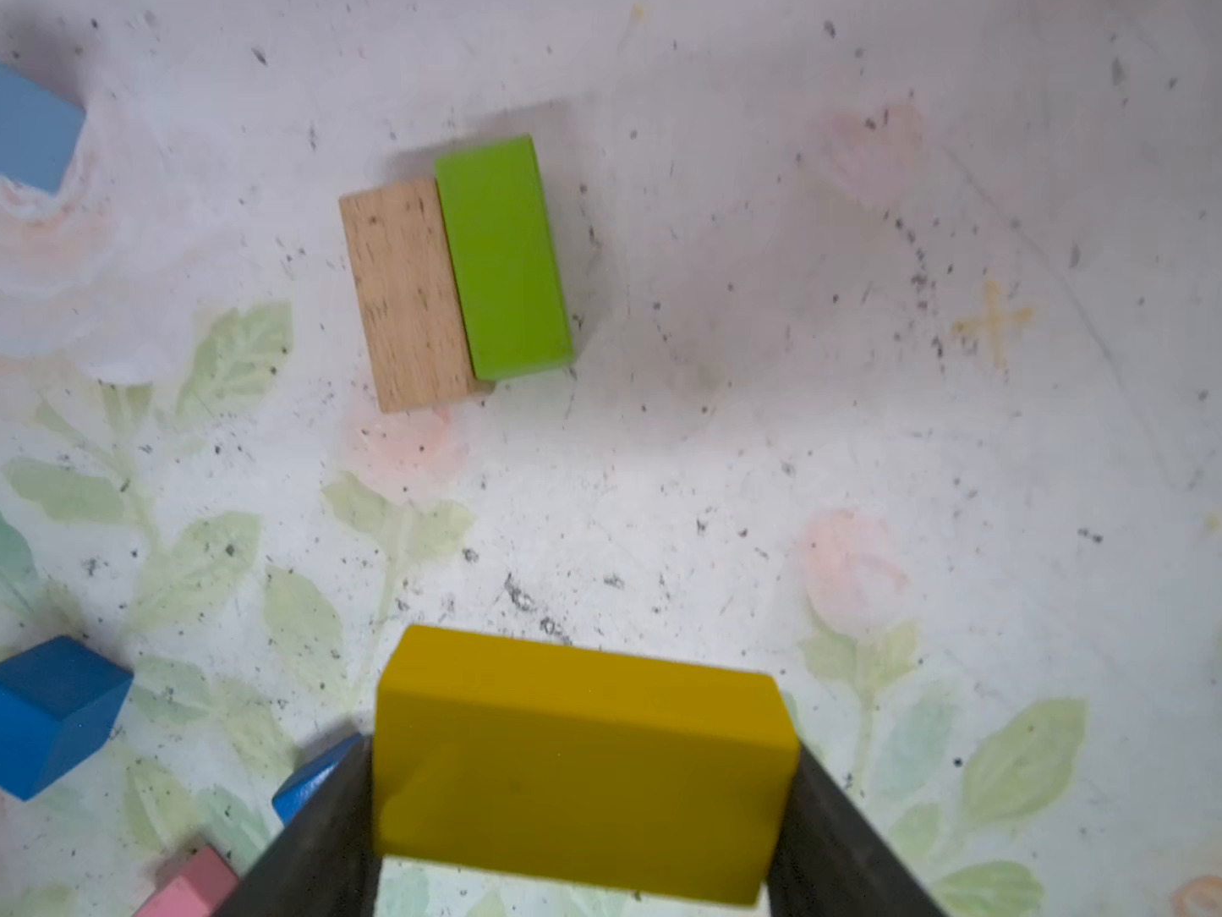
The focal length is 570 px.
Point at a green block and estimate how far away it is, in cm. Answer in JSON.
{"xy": [490, 189], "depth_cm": 16.1}
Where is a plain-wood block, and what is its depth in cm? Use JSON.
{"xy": [389, 216], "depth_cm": 16.3}
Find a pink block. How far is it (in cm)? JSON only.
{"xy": [203, 883], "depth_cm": 20.0}
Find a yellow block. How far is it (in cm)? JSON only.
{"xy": [558, 763], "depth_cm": 8.1}
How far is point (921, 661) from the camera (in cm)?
19.5
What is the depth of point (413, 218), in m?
0.162
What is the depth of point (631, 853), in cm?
8.4
